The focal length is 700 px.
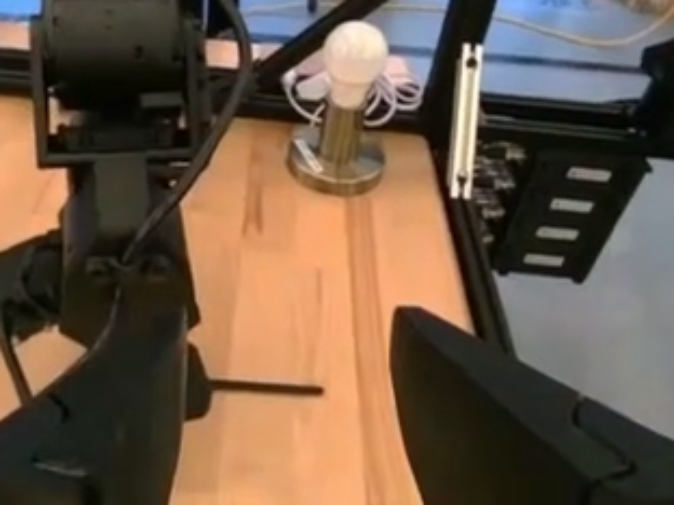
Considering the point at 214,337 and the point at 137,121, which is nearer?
the point at 137,121

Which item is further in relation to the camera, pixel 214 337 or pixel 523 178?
pixel 523 178

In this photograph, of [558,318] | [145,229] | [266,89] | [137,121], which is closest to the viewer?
[145,229]

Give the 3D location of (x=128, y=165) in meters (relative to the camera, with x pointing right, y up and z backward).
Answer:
(-0.095, 0.040, -0.307)

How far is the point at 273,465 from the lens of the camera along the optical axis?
18.13 inches

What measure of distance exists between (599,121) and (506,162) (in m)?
0.110

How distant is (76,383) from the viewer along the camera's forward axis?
0.241 ft

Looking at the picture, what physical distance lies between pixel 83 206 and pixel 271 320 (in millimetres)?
268

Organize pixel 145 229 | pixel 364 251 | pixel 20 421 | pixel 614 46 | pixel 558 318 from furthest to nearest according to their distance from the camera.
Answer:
1. pixel 614 46
2. pixel 558 318
3. pixel 364 251
4. pixel 145 229
5. pixel 20 421

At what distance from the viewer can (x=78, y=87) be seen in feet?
0.994

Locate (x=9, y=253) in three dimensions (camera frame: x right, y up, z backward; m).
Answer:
(-0.191, -0.001, -0.385)

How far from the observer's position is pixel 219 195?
2.142ft

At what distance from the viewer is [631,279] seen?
6.692 feet

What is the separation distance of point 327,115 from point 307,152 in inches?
1.80

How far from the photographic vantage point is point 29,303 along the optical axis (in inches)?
14.35

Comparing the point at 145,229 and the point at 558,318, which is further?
the point at 558,318

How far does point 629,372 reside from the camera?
178.2 cm

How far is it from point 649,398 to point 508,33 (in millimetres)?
1912

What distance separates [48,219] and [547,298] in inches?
61.45

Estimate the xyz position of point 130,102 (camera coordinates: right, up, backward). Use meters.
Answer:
(-0.098, 0.071, -0.319)

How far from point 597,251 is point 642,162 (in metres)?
0.124

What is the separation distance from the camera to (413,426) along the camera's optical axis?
0.099m

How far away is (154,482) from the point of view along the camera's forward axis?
3.16 inches
